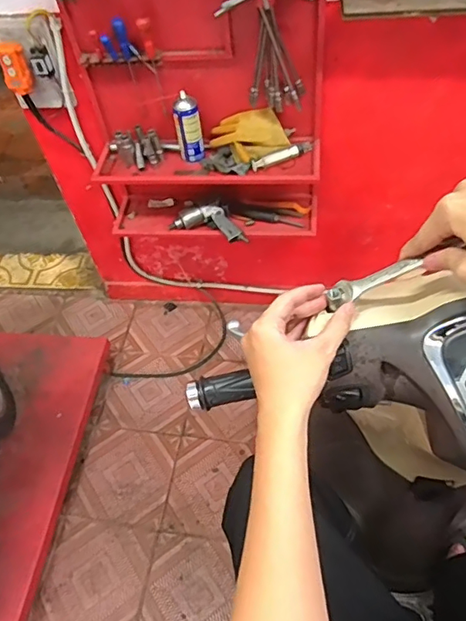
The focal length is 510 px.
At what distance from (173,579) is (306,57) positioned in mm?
1382

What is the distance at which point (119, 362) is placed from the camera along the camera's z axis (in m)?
1.81

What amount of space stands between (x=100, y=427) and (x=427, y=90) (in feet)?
4.55

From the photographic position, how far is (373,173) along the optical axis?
149.1 centimetres

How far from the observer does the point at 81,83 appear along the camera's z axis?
4.170ft

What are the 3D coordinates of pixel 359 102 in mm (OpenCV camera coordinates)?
(335, -548, 1336)

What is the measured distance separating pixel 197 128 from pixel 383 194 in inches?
23.85

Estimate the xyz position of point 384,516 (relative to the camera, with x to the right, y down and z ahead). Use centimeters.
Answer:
(28.0, 38.0, 93.2)

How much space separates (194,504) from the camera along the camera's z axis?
1.51 m

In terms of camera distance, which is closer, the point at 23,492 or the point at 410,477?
the point at 410,477

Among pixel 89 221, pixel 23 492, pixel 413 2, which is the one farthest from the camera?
pixel 89 221

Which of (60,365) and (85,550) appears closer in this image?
(85,550)

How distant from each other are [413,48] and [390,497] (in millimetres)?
1014

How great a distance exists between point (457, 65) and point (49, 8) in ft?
3.11

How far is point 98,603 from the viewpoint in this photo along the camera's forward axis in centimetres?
138.7

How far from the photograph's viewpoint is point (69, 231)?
2168 mm

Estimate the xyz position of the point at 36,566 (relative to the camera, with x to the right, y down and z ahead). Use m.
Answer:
(-0.532, 0.696, 1.390)

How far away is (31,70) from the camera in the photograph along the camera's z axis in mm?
1231

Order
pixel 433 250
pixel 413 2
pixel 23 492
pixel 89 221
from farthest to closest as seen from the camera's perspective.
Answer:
1. pixel 89 221
2. pixel 23 492
3. pixel 413 2
4. pixel 433 250

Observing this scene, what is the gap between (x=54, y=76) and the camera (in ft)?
4.11

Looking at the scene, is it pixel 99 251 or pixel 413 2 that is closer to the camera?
pixel 413 2

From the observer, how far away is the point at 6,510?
143.6 centimetres

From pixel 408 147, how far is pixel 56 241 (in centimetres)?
144.5
